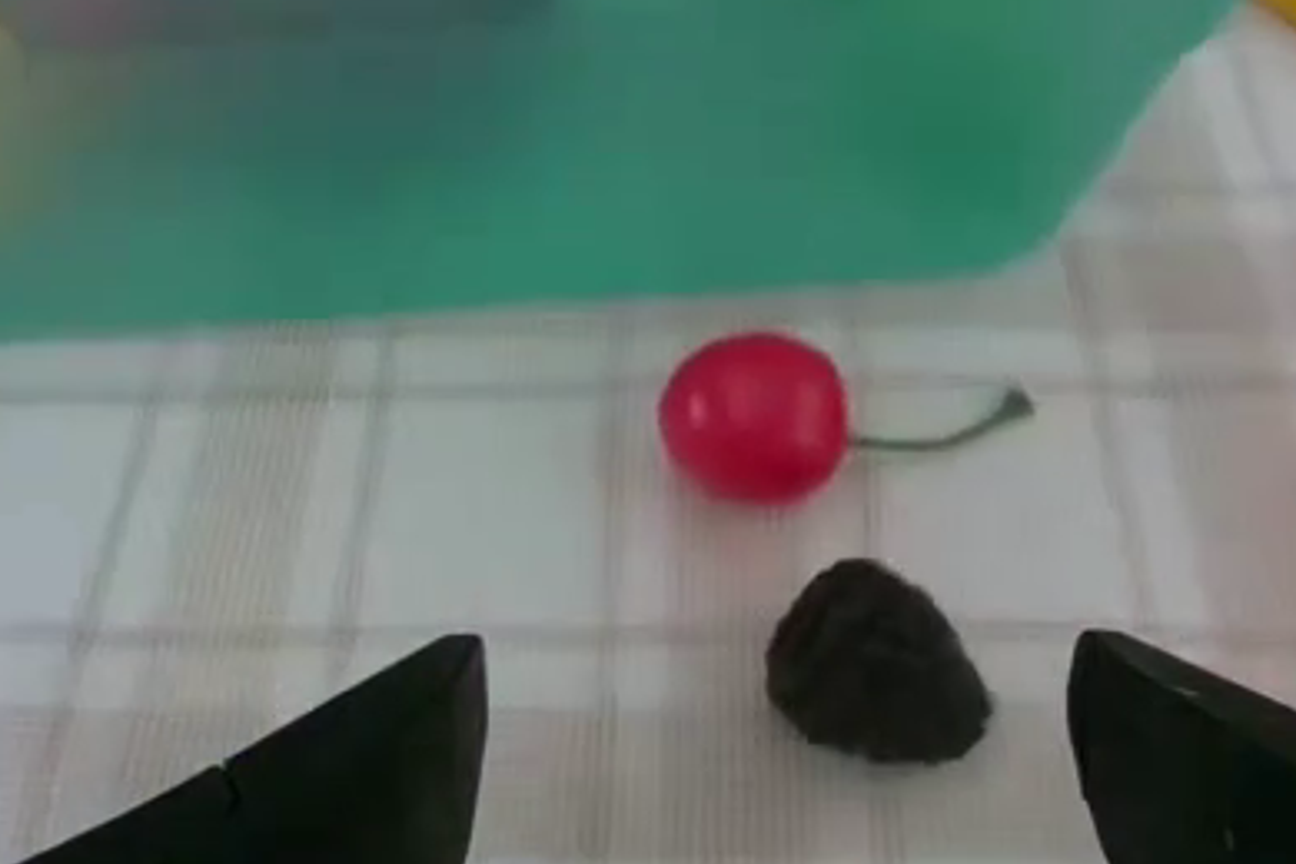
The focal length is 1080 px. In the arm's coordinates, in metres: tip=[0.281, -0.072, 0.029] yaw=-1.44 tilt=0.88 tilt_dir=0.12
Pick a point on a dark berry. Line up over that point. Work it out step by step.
Dark berry: pixel (878, 659)
Where the gripper would land: (736, 777)
Offset right in the image ≈ 0.016 m
Offset up in the image ≈ 0.010 m
Image right, in the arm's axes = (cos(yaw), sin(yaw)) = (cos(-1.44), sin(-1.44)) = (0.130, -0.991)
Image up, in the arm's axes = (-sin(yaw), cos(yaw)) = (0.991, 0.130)
Move = offset right × image right + offset up × image up = 0.016 × (0.130, -0.991) + 0.010 × (0.991, 0.130) = (0.012, -0.015) m
Goal = tip + move = (0.281, -0.072) + (0.012, -0.015) = (0.293, -0.087) m
Length of the move = √(0.012² + (-0.015)²) = 0.019 m
Lined up already (within 0.02 m)? 0.019 < 0.02, so yes
